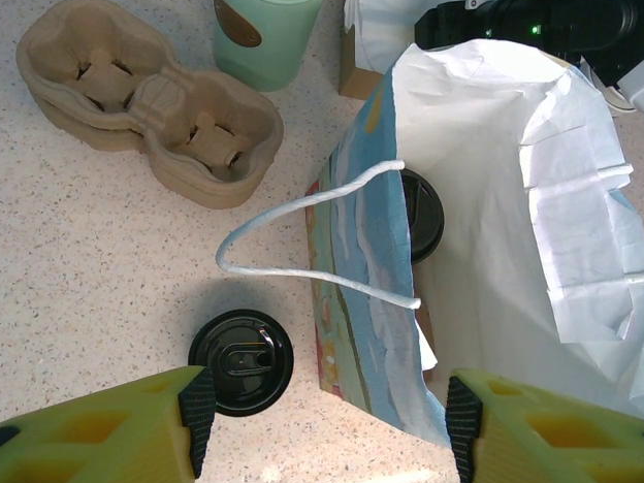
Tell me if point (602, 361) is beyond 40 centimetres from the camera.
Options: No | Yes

No

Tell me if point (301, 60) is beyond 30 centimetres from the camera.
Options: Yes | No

Yes

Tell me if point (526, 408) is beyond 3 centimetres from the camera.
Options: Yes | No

Yes

